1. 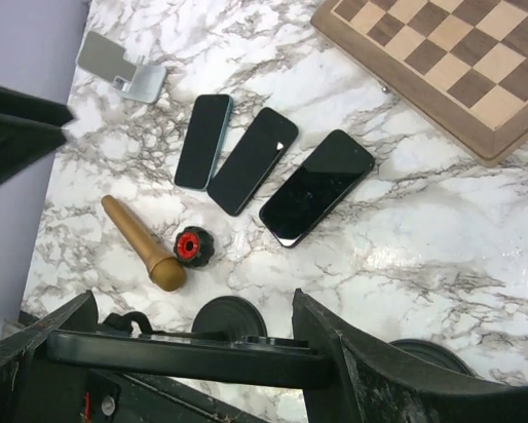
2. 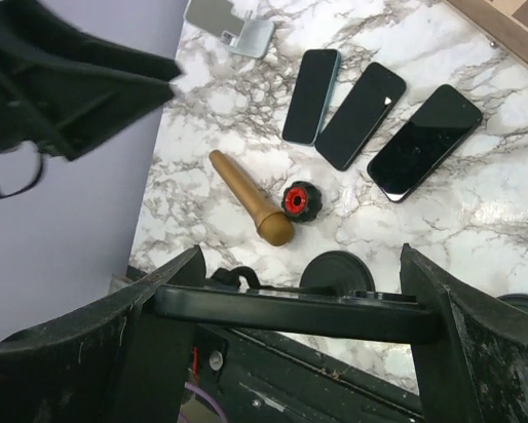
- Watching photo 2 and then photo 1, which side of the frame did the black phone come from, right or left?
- right
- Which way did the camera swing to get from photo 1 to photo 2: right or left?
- left
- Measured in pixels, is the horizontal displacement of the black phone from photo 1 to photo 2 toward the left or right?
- right
